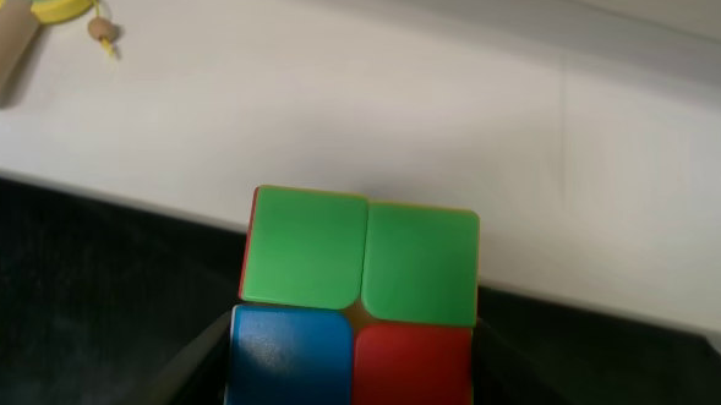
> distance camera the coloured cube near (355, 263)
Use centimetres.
9 cm.
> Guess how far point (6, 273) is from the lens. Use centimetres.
Approximately 24 cm.
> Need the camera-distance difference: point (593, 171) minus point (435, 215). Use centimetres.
Looks like 13 cm.
